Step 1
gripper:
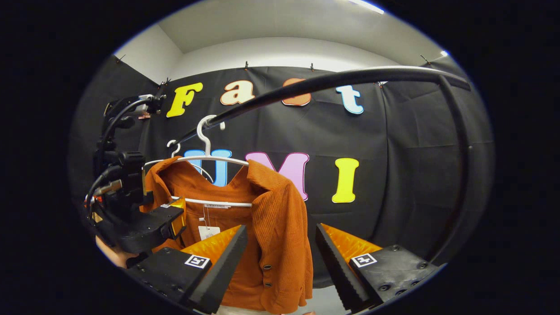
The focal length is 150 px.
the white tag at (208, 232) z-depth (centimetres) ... 24.5
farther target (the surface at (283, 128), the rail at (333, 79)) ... surface at (283, 128)
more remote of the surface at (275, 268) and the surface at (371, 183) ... surface at (371, 183)
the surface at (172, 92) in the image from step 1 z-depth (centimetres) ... 79.1
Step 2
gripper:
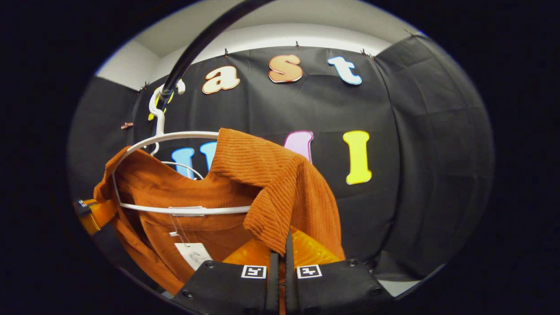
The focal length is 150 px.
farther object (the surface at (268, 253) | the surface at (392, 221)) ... surface at (392, 221)
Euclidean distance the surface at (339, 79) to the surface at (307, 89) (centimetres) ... 24.8
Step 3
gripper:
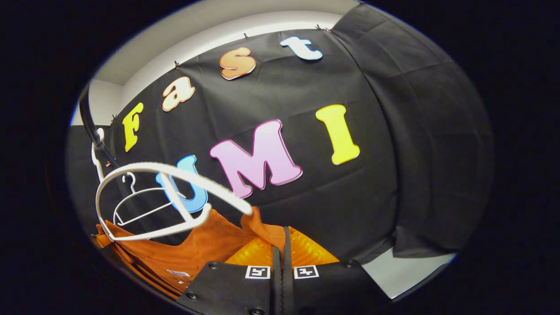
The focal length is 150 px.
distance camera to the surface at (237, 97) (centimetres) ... 60.8
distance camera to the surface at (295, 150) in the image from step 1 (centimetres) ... 80.8
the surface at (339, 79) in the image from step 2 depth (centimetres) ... 69.9
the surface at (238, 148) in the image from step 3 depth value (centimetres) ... 60.9
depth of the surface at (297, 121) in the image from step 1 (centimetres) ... 83.4
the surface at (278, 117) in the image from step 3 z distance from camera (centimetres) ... 61.6
